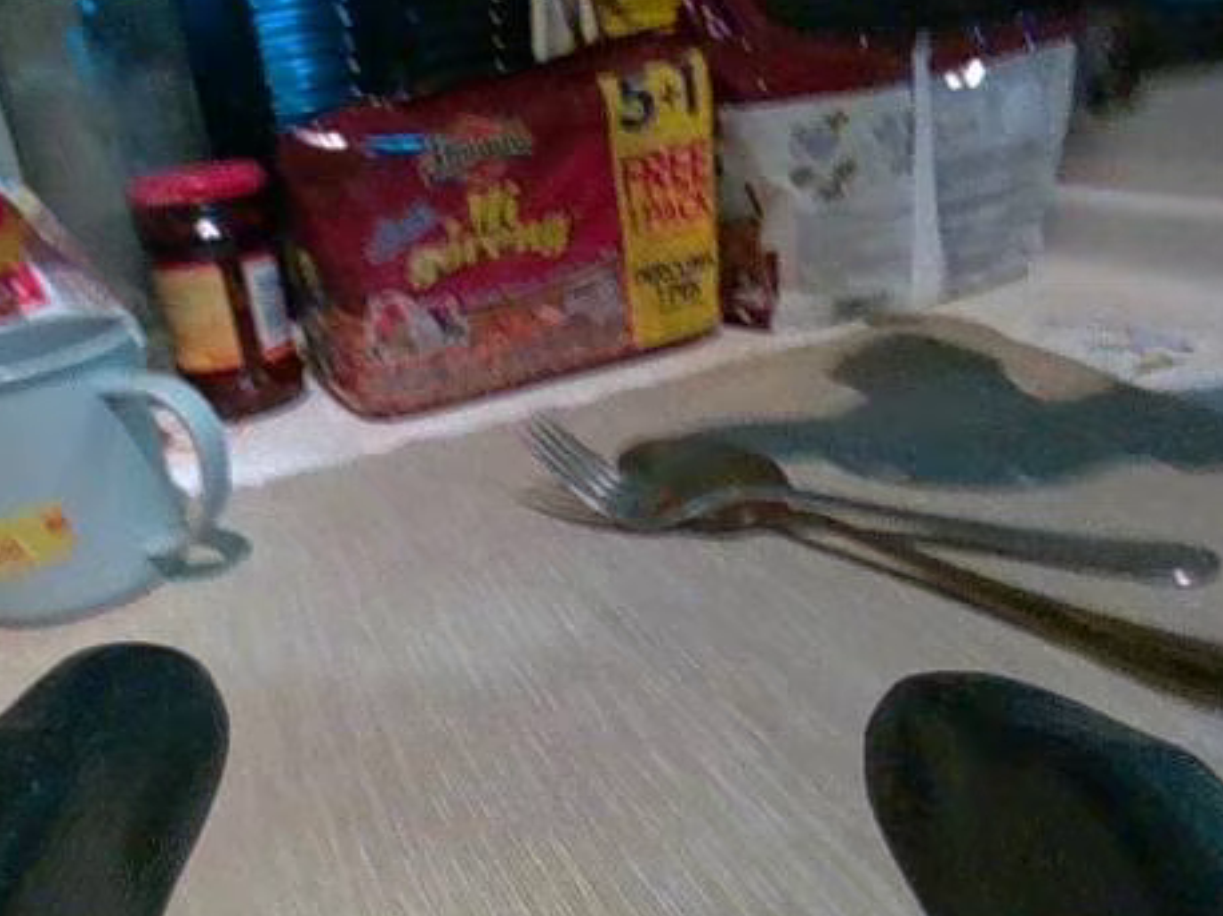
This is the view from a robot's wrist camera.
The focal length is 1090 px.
How long does the small jar located at <198, 214> measure from end to end? -> 110 mm
What gripper opening do I need for the small jar located at <198, 214>? -> 56 mm
Work out which of the spoon located at <698, 468> and the small jar located at <198, 214> is closer to the camera. -> The spoon
